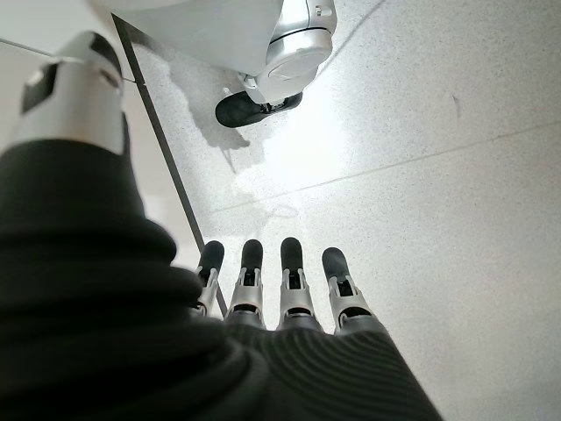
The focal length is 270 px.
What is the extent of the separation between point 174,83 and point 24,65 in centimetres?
28.8

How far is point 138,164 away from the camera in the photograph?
42.4 centimetres

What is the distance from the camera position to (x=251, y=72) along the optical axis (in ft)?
0.900

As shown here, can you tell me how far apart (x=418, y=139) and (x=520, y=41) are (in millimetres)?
227

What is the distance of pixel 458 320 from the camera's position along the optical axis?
618 millimetres

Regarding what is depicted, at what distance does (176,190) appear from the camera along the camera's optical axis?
1.818 feet

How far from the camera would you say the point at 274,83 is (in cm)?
32.4

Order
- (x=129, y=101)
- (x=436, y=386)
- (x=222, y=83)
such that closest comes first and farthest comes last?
(x=129, y=101), (x=222, y=83), (x=436, y=386)

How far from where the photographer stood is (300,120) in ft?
1.791

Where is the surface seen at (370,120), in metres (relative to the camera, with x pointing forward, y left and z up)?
(0.537, -0.211, 0.142)

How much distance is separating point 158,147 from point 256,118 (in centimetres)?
18.9

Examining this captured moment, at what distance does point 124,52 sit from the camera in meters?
0.458

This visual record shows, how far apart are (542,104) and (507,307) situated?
415 millimetres

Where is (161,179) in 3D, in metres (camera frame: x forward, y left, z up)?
(0.477, 0.171, 0.026)

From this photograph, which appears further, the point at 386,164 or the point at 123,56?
the point at 386,164

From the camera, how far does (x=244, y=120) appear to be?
534 mm

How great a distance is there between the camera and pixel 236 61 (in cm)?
23.9

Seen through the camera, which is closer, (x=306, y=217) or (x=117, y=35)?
(x=117, y=35)

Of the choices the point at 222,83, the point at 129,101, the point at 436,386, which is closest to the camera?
the point at 129,101

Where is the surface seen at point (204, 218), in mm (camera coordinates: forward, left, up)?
(604, 124, -54)

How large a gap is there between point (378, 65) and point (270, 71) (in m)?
0.333

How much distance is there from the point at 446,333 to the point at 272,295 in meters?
0.394

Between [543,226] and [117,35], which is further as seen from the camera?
[543,226]
